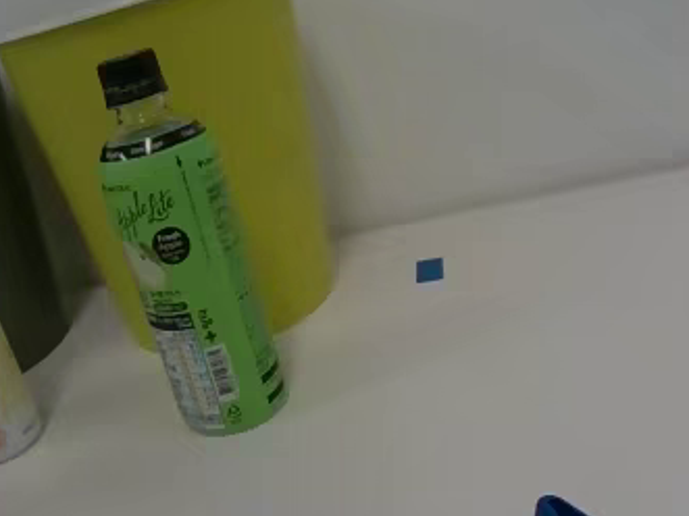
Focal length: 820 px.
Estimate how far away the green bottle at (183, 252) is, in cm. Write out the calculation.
Real size ~ 20.6 cm
Opposite edges: (126, 57), (237, 432)
Size in the image = sqrt((237 - 126)**2 + (432 - 57)**2) = 391 px
Depth = focal length * real size / size in the image = 820 * 20.6 / 391 = 43.2 cm
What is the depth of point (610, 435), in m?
0.368
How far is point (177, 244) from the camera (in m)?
0.408
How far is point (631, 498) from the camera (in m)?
0.330
